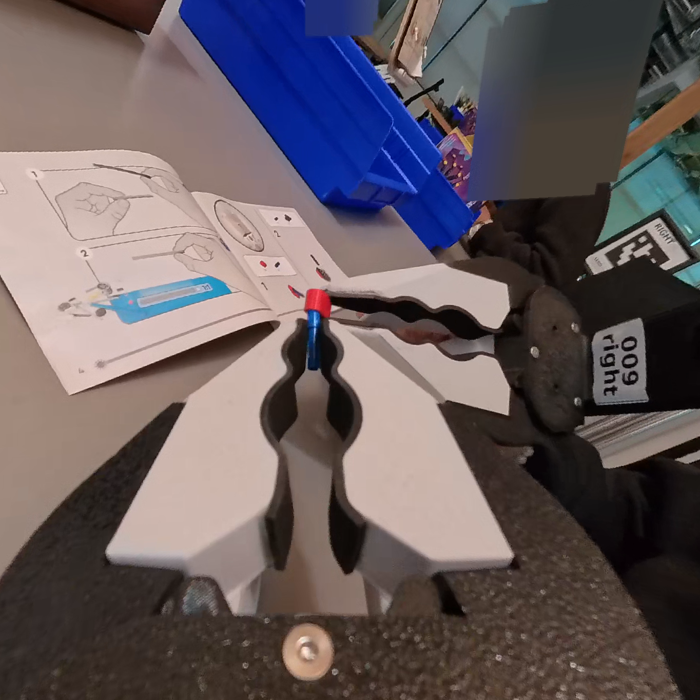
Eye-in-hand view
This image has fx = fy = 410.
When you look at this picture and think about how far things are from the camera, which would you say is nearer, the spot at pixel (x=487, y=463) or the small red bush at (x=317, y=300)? spot at pixel (x=487, y=463)
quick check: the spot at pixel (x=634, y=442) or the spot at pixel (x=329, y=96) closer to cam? spot at pixel (x=329, y=96)
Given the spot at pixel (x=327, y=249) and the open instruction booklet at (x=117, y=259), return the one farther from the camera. spot at pixel (x=327, y=249)
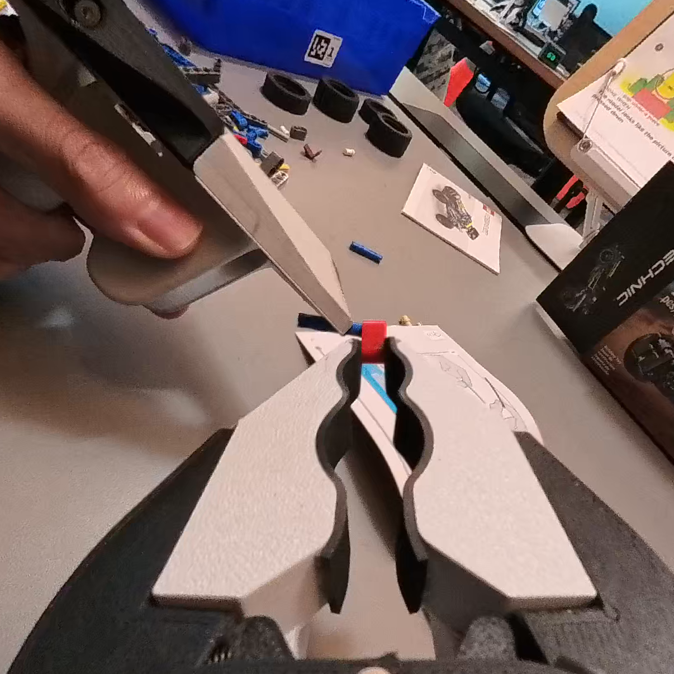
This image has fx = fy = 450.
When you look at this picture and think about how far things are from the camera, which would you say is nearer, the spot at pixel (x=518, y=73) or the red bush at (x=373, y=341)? red bush at (x=373, y=341)
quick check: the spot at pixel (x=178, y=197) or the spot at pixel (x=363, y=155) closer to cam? spot at pixel (x=178, y=197)
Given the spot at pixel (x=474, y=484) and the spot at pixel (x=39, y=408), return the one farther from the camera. spot at pixel (x=39, y=408)
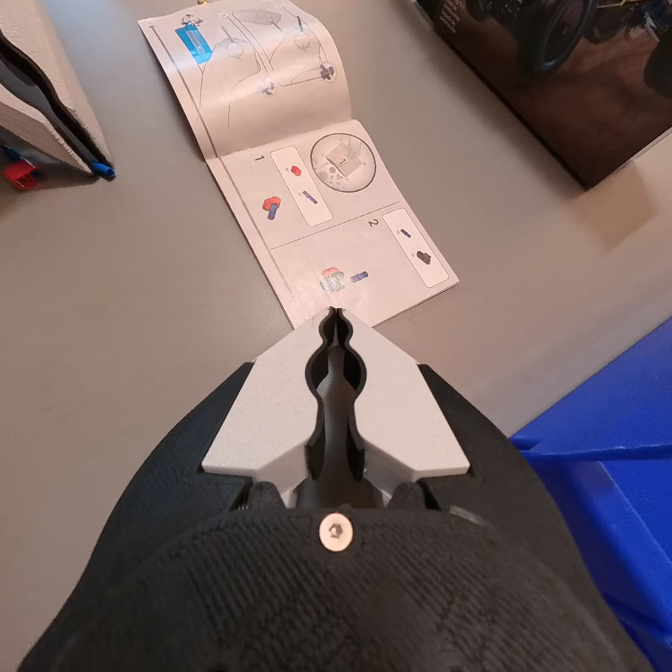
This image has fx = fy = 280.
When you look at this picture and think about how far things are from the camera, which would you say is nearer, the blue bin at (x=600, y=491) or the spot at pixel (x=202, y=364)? blue bin at (x=600, y=491)
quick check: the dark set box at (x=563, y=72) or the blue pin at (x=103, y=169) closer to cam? blue pin
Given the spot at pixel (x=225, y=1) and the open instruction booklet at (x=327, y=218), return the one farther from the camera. spot at pixel (x=225, y=1)
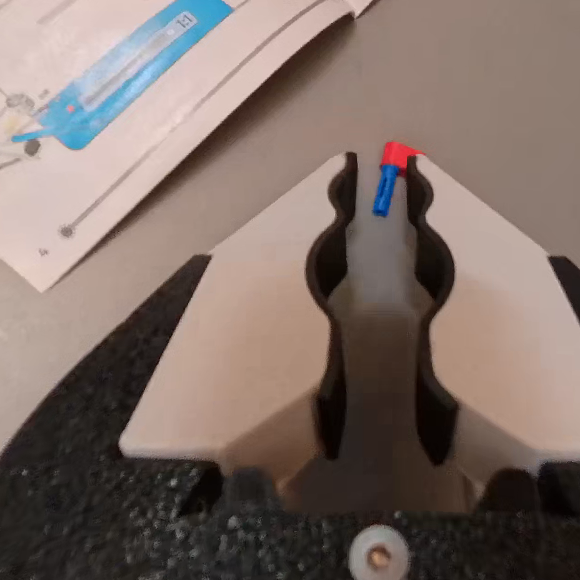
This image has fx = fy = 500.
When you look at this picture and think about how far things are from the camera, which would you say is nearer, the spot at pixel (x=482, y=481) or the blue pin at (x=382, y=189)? spot at pixel (x=482, y=481)
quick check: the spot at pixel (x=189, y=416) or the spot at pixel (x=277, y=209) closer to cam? spot at pixel (x=189, y=416)
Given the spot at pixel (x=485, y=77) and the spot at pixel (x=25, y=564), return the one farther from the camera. spot at pixel (x=485, y=77)
